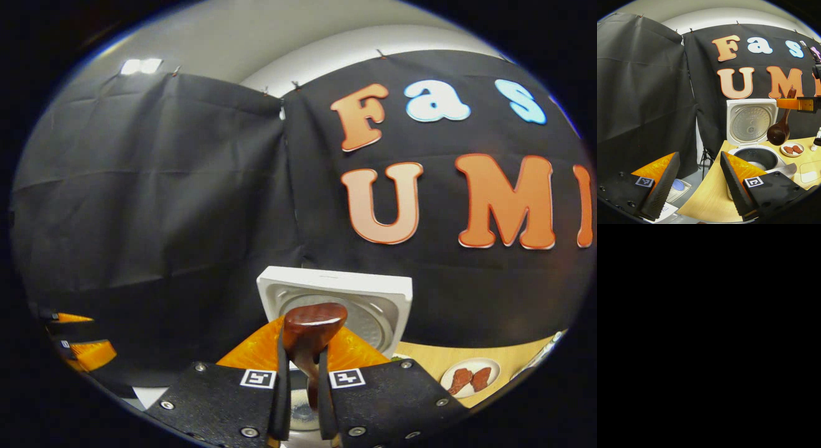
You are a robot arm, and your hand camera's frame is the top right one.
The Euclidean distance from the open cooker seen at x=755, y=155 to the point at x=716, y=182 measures 0.246 m.
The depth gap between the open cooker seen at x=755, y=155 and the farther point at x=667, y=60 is 0.212 m.
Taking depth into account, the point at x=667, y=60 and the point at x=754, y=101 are 0.710 m apart.
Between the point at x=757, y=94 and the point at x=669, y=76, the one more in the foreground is the point at x=669, y=76.
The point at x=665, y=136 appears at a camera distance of 0.629 m.
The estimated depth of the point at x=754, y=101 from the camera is 0.376 m.
